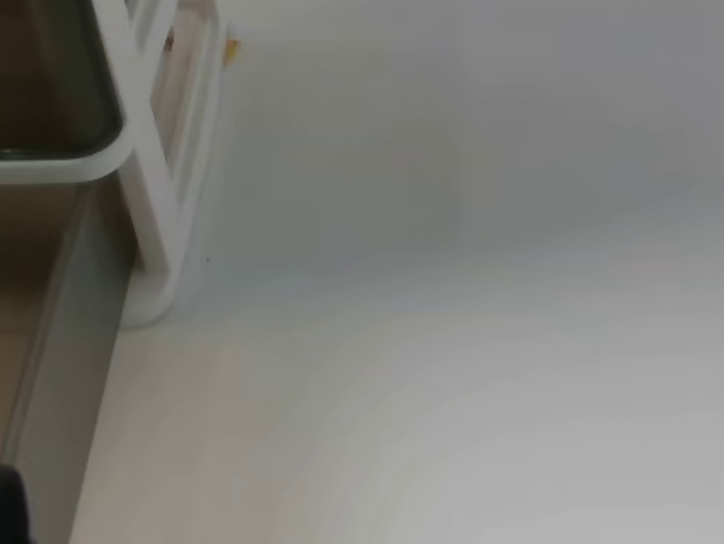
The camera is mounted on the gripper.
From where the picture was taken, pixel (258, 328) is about 452 millimeters away.
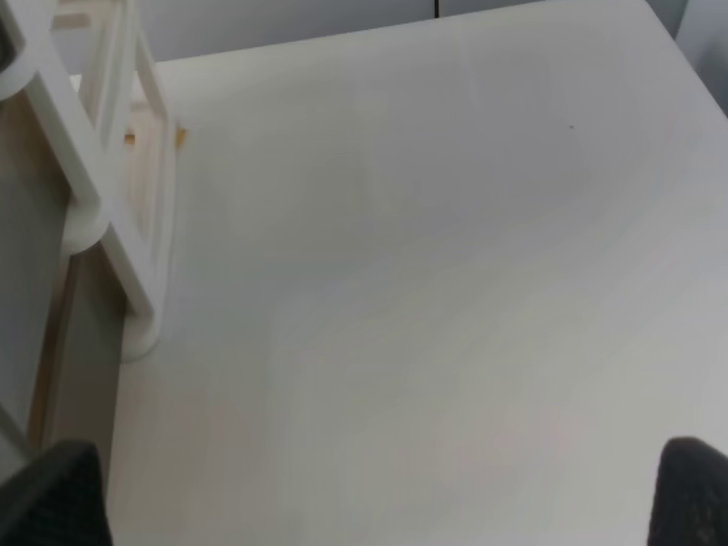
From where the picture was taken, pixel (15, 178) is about 328 millimeters away.
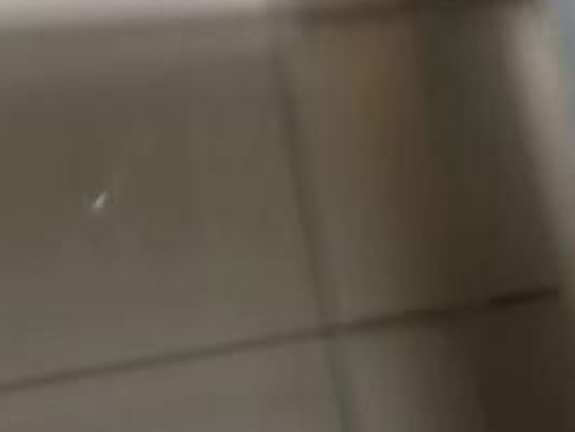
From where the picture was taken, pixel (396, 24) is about 293 millimeters away.
